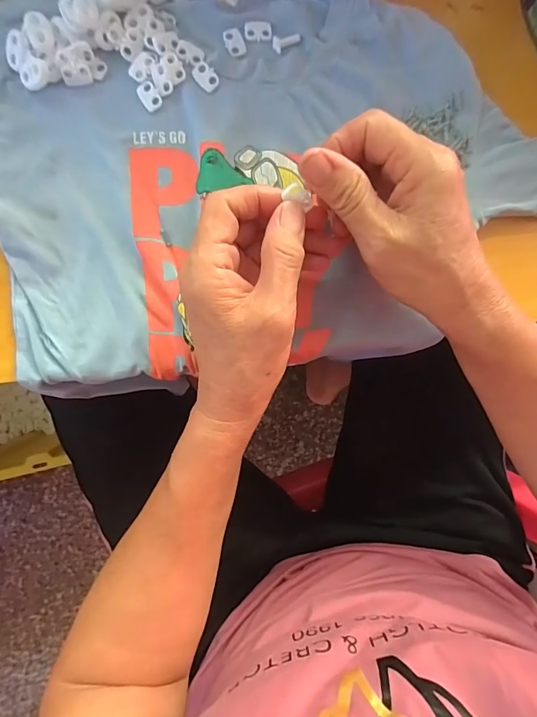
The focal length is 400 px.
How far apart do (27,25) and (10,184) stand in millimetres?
97

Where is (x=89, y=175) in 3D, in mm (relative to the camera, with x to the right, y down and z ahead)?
(-120, -123, 266)

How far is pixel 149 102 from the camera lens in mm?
270

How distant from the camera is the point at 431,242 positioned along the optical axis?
200 millimetres

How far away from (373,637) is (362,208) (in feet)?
0.82

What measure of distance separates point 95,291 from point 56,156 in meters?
0.09

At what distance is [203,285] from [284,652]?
22.7cm

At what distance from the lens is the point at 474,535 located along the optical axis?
373mm

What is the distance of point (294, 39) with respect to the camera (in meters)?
0.28

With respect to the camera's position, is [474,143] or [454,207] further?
[474,143]

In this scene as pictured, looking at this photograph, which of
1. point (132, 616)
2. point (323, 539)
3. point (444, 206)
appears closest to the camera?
point (444, 206)

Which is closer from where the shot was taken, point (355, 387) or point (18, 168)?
point (18, 168)

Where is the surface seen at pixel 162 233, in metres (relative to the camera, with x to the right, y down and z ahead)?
(-0.073, -0.086, 0.271)

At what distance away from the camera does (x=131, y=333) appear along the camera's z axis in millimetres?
268

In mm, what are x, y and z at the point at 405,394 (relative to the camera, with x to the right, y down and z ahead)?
(136, 36, 393)

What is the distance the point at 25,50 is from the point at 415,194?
264 millimetres

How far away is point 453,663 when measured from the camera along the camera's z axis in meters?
0.20

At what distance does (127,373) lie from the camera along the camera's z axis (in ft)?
0.88

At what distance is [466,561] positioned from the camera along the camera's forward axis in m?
0.37

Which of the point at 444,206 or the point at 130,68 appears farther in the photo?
the point at 130,68

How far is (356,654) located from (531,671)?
8.7 centimetres

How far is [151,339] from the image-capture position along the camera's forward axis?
0.27 m

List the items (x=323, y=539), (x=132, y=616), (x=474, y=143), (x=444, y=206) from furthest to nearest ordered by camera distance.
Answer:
1. (x=323, y=539)
2. (x=474, y=143)
3. (x=132, y=616)
4. (x=444, y=206)
